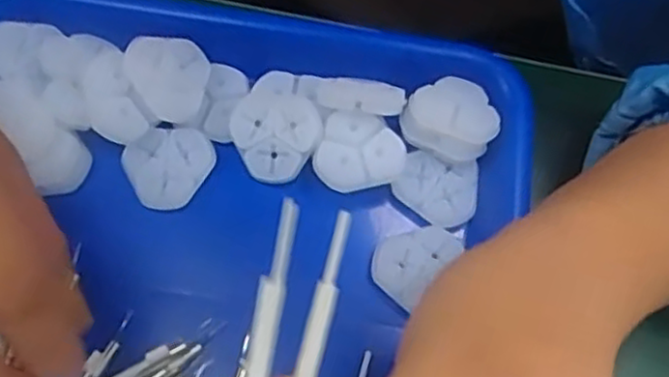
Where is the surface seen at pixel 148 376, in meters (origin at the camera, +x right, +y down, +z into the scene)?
(-0.069, 0.070, 0.260)

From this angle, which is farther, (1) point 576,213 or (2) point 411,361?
(1) point 576,213

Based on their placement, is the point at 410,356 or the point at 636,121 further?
the point at 636,121

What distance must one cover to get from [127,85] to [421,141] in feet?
0.41

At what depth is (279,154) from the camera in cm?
29.1

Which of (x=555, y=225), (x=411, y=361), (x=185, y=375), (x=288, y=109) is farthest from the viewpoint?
(x=288, y=109)

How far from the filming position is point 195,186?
290mm

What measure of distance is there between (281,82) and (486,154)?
95 mm

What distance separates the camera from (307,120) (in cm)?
28.9

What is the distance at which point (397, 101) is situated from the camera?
0.961 ft

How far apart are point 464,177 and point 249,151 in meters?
0.09

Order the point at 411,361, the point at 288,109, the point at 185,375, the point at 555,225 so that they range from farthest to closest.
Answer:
the point at 288,109, the point at 185,375, the point at 555,225, the point at 411,361

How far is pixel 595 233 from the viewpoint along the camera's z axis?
0.20m

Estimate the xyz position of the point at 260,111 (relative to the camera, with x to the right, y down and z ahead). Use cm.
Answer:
(-3.1, -3.2, 28.9)

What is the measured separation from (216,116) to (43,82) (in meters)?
0.07

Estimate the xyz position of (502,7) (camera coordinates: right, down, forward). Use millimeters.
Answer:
(81, -88, 338)

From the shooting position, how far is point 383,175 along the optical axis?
0.938 feet

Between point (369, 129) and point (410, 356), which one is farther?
point (369, 129)

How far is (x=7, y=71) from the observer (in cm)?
29.0

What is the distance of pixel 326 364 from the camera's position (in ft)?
0.89

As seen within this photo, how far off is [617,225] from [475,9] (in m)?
0.17

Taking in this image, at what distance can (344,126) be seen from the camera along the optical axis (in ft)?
0.96

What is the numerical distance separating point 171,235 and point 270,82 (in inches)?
3.12
